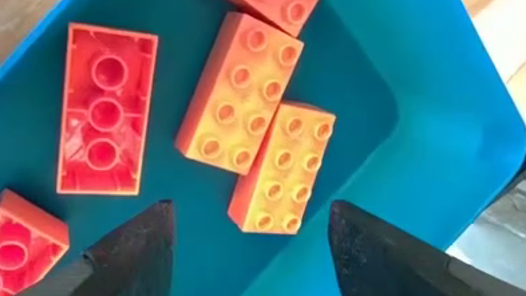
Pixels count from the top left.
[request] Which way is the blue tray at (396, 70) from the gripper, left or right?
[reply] Right.
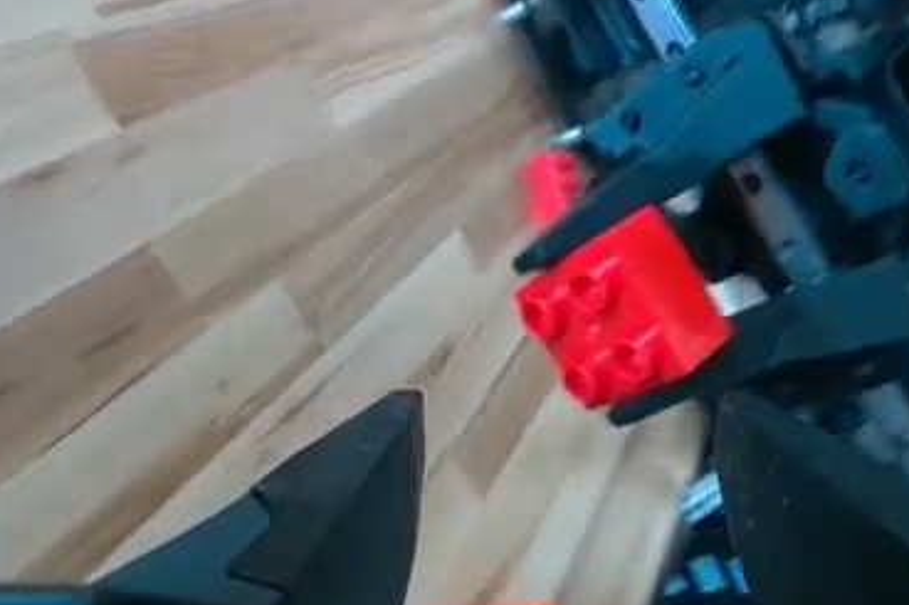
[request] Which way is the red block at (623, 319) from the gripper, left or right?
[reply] Right.
